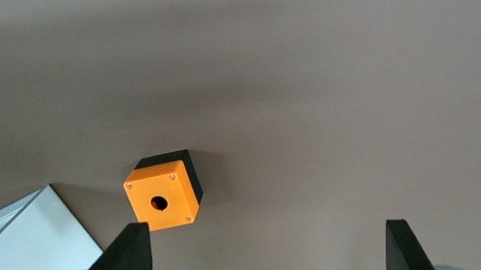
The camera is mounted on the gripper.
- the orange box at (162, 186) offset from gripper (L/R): Left by 15.4 cm
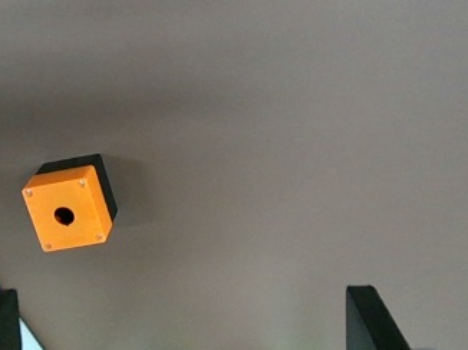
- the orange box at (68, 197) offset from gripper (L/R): Left by 14.4 cm
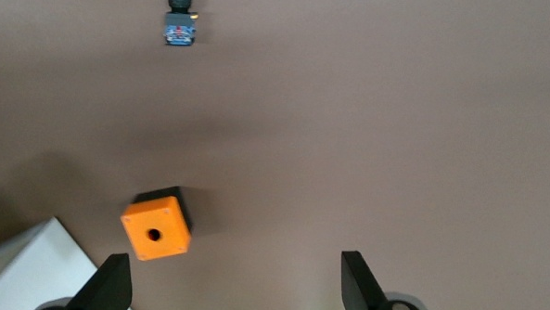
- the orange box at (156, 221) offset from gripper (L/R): Left by 13.2 cm
